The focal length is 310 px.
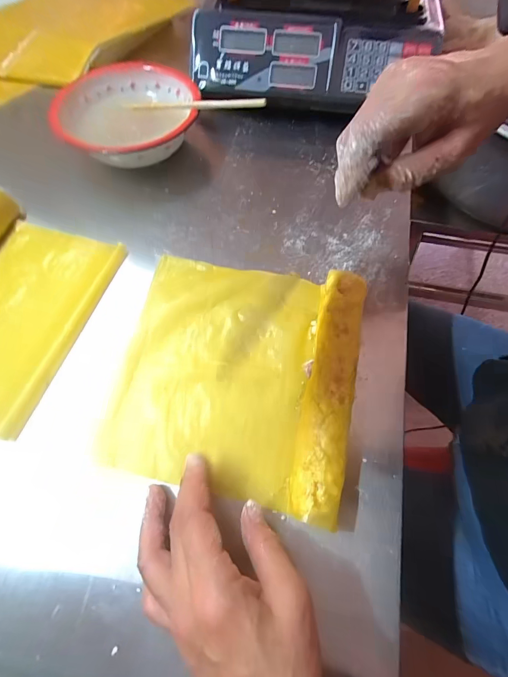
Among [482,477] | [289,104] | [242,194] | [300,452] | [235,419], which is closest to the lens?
[300,452]

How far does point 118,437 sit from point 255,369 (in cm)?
12.5

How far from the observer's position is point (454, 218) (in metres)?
0.539

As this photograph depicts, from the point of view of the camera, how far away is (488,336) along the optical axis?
18.65 inches

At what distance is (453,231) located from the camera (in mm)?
574

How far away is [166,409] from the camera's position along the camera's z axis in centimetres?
26.6

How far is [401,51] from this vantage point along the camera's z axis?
0.394 metres

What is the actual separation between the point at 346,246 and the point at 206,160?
0.233 metres

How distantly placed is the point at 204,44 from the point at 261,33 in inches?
2.97

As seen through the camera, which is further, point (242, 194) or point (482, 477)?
point (242, 194)

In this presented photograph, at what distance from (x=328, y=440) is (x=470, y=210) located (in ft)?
1.686

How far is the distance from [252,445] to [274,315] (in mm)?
121

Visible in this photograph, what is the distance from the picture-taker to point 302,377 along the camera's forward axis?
27.6 cm

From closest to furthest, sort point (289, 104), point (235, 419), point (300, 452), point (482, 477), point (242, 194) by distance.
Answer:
point (300, 452) → point (235, 419) → point (482, 477) → point (242, 194) → point (289, 104)

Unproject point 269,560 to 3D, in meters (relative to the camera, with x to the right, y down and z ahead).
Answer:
(0.009, 0.133, 0.186)

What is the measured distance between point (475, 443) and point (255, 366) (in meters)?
0.240

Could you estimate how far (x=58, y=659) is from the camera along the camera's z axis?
253 mm

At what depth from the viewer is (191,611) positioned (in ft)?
0.527

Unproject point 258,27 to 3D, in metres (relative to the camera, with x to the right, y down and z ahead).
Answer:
(0.005, -0.395, 0.395)

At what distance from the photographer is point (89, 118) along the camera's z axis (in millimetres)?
382

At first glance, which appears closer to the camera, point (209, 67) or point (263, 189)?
point (263, 189)

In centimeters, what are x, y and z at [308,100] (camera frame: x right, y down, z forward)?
(7.2, -31.5, 41.1)
